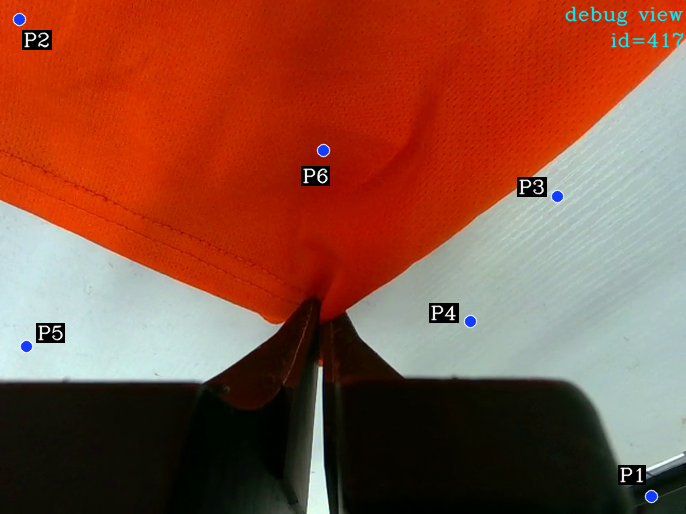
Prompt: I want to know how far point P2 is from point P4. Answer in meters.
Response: around 0.169 m

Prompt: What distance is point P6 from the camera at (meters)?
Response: around 0.123 m

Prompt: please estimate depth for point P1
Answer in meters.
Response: around 0.244 m

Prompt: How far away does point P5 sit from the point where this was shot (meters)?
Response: around 0.171 m

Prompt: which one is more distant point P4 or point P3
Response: point P4

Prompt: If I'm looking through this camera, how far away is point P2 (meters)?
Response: around 0.109 m

